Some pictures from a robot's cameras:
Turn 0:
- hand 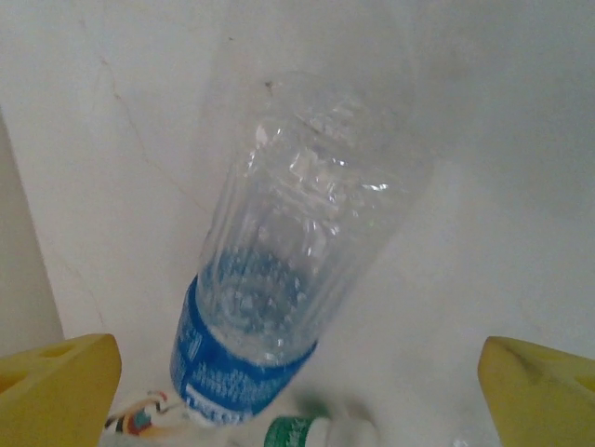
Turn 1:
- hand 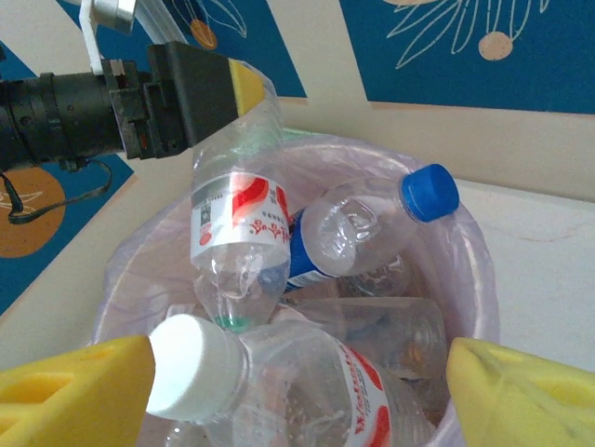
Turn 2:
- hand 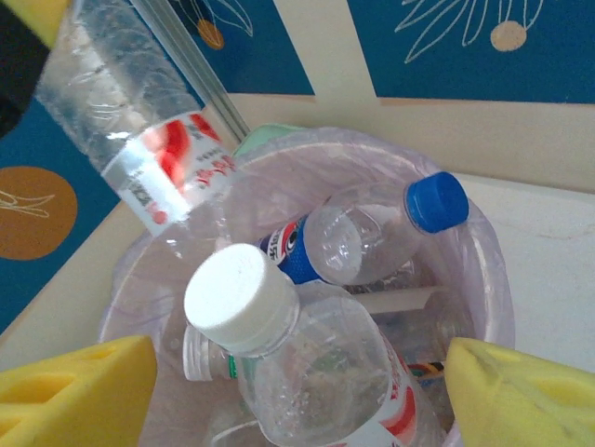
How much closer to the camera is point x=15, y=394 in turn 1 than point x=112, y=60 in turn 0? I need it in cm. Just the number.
12.2
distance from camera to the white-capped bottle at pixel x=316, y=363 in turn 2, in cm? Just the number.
12.8
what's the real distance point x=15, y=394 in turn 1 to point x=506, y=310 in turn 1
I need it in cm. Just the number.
49.7
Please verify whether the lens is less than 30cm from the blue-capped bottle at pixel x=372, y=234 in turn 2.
Yes.
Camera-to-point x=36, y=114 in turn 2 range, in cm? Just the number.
58.9
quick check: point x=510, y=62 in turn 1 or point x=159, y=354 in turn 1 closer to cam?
point x=159, y=354 in turn 1
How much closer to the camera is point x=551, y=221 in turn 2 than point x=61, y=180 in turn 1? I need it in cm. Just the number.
16.8
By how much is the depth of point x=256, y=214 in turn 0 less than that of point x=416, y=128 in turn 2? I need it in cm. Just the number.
39.9
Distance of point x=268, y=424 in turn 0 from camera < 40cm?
Yes.
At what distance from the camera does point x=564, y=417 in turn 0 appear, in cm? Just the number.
6.7
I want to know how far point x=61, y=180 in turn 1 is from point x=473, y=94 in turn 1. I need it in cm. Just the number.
68.0
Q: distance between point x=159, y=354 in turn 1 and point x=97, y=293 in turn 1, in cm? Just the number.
72.5
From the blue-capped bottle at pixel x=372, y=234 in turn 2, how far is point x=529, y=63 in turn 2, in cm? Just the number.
34.6
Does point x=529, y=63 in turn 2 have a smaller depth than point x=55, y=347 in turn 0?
No.
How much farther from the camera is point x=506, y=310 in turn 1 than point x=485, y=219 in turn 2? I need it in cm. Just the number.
24.9
